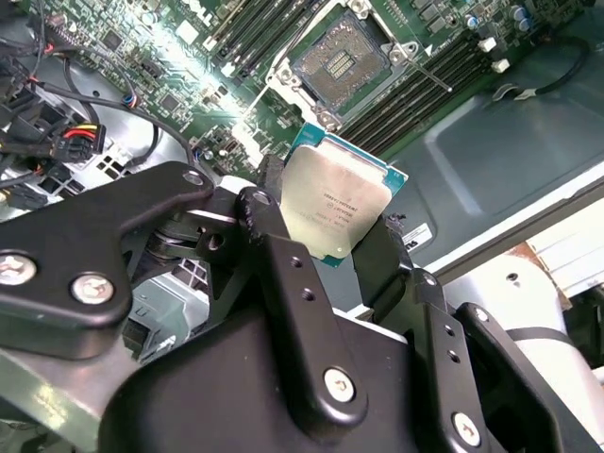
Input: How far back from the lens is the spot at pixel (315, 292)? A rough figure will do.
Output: 8 cm.
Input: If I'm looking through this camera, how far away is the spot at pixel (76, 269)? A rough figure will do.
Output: 6 cm.
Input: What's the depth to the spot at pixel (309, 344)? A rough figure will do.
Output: 7 cm.
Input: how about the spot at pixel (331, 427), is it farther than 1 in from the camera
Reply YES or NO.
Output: YES.
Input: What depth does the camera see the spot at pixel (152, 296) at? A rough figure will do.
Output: 32 cm.
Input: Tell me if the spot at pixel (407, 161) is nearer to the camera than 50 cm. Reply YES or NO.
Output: YES.
